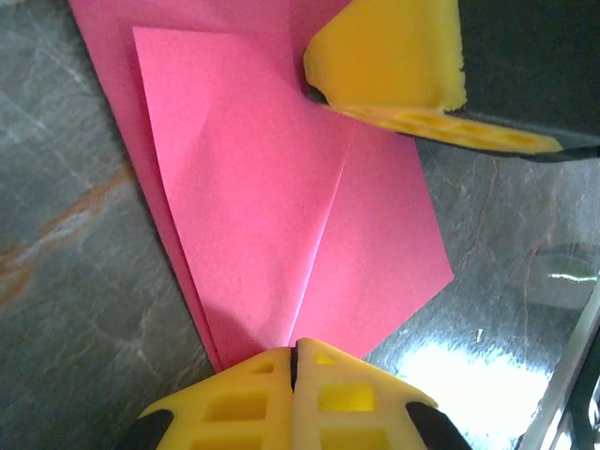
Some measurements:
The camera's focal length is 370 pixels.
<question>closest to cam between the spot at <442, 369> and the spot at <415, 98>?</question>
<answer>The spot at <415, 98>.</answer>
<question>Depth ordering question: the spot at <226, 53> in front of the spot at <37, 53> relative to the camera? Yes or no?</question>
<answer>No.</answer>
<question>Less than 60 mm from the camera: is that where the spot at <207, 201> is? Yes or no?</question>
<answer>No.</answer>
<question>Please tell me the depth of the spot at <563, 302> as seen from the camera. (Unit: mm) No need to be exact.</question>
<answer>235 mm.</answer>
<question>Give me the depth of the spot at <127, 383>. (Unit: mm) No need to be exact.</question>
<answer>72 mm.</answer>
